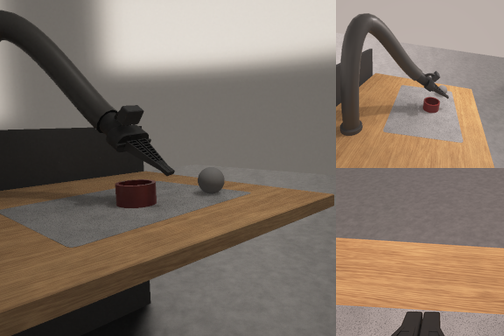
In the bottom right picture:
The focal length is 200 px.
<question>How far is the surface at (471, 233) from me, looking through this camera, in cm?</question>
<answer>Approximately 143.4 cm.</answer>
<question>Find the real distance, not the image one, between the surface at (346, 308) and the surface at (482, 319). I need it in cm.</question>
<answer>Around 15.7 cm, point to point.</answer>
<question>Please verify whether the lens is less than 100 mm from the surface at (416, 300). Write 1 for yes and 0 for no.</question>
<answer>0</answer>
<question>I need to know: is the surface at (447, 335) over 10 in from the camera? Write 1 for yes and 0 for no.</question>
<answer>0</answer>
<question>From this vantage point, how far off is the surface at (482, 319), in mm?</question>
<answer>Estimated at 210 mm.</answer>
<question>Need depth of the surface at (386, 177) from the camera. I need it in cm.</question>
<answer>It's about 274.1 cm away.</answer>
